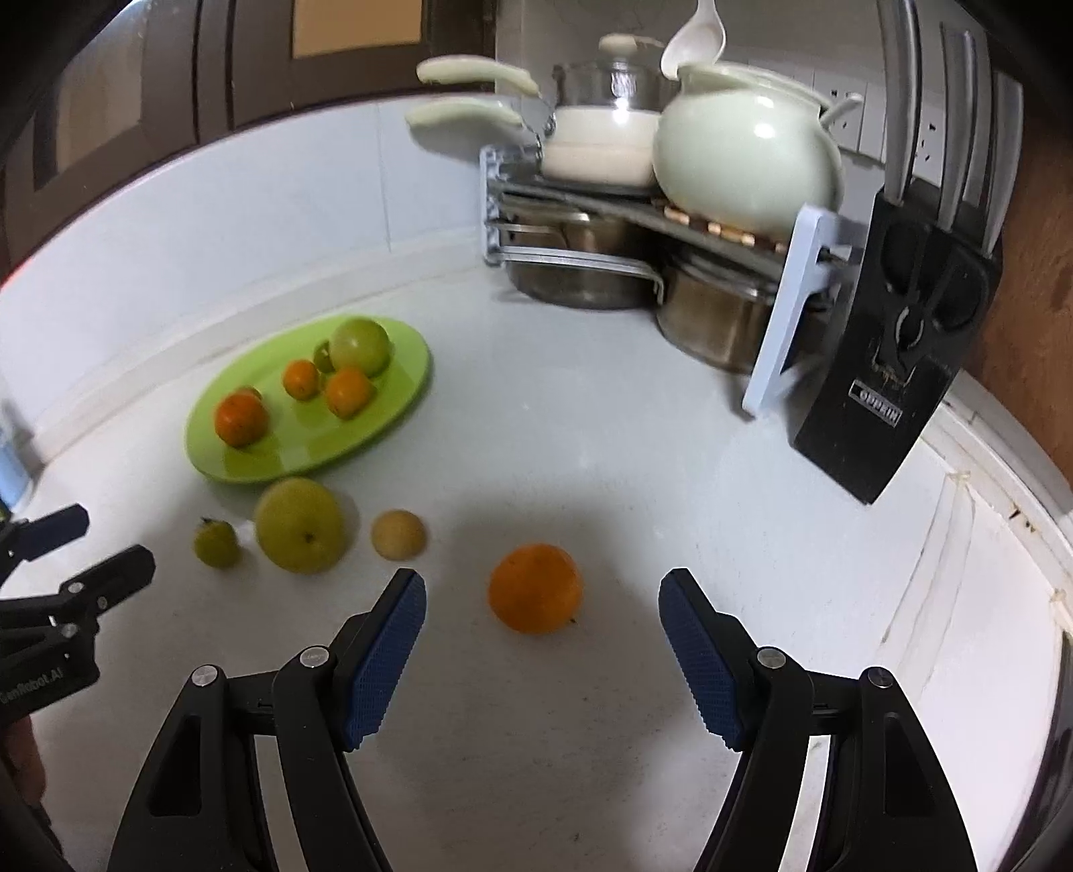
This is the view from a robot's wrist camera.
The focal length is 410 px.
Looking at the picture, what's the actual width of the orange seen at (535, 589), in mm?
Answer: 41 mm
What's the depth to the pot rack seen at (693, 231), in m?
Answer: 0.249 m
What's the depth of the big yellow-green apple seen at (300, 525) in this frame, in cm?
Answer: 17.2 cm
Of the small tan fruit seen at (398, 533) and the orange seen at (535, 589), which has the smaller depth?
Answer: the orange
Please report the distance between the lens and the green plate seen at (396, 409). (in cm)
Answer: 26.5 cm
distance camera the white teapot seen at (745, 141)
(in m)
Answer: 0.184 m
